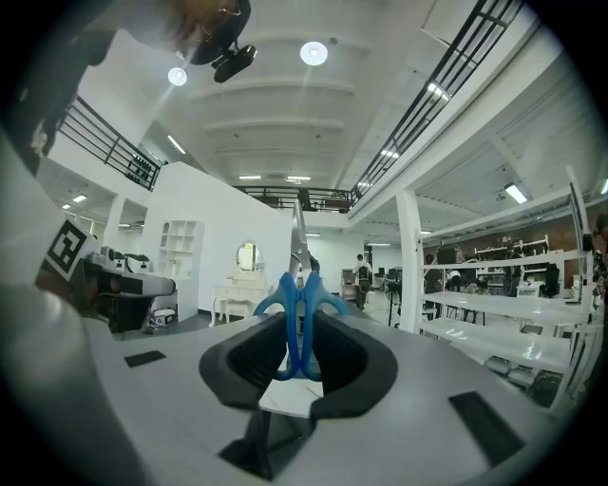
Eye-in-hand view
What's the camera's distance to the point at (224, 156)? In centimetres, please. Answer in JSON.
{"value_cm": 591}
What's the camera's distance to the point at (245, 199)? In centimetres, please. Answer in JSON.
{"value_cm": 278}
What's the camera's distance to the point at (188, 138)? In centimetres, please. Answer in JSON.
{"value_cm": 401}
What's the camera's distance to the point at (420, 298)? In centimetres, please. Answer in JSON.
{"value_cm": 164}
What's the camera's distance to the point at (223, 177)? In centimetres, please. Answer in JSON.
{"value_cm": 702}
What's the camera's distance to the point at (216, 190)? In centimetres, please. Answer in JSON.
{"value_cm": 279}
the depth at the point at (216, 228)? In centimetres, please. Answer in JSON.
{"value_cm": 267}
